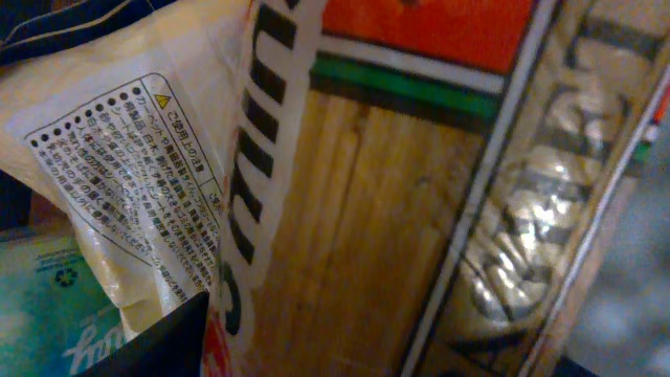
Am I to the right of the green packet, meaning I should slide left? Answer: yes
Depth to the green packet, please. Use inches. Answer: ~3.3 in
